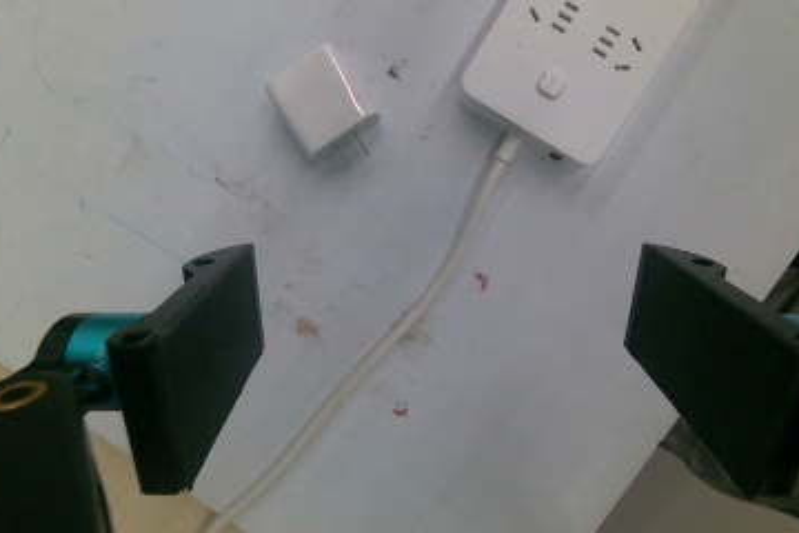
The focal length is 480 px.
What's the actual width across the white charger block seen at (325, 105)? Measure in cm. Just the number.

4.3

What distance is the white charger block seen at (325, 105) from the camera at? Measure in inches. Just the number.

10.4

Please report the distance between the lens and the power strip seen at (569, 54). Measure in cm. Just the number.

25.3

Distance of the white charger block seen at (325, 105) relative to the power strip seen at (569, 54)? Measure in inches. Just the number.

5.2

